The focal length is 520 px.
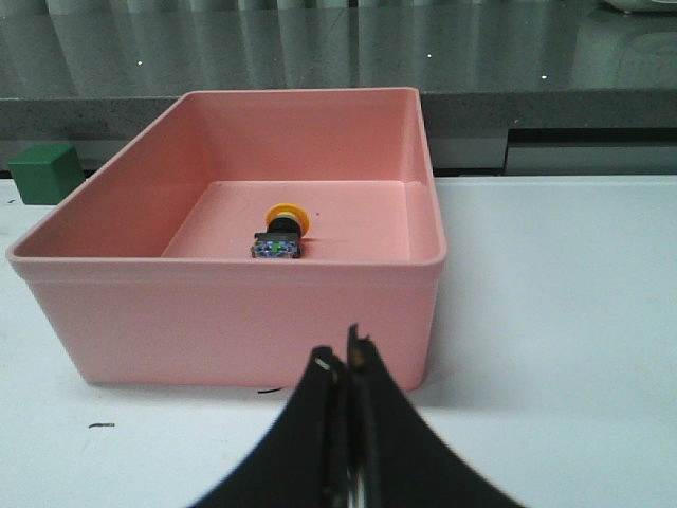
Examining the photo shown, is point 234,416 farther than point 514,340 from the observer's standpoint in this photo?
No

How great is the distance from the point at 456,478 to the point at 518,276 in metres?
0.374

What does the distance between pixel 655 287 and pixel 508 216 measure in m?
0.139

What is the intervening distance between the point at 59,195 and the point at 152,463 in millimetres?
371

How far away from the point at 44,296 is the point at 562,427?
29.6cm

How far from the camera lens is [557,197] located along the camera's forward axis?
52.5 centimetres

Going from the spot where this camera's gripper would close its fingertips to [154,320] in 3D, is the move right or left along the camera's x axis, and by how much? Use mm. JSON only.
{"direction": "left", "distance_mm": 104}

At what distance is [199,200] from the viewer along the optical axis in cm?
54.2

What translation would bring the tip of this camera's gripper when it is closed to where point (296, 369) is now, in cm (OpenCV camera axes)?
(-2.6, 4.4, 19.3)

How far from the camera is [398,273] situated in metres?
0.260

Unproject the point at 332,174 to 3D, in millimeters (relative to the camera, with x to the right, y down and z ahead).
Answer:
(-3, -74, 567)

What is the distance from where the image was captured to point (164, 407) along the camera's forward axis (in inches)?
12.47

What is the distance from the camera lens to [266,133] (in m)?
0.549

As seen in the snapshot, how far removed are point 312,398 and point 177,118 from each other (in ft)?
1.508

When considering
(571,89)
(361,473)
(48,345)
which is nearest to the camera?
(361,473)

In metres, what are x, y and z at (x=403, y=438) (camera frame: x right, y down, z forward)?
(0.010, 0.029, 0.076)

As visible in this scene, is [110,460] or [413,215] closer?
[110,460]

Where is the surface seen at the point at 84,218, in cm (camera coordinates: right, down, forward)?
(-16.6, -1.5, 34.8)

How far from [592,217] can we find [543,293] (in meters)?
0.137

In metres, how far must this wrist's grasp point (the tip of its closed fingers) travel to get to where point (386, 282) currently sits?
0.150

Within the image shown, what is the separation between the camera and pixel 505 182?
0.557 m

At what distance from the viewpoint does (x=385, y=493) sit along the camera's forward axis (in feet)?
0.208

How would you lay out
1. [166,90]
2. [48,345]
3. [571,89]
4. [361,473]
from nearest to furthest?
[361,473] → [48,345] → [571,89] → [166,90]

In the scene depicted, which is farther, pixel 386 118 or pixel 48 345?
pixel 386 118

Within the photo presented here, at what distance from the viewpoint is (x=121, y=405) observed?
32.0cm

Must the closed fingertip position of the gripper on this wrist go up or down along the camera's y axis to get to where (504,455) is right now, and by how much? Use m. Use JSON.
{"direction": "down", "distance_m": 0.082}

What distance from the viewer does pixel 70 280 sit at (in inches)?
11.10
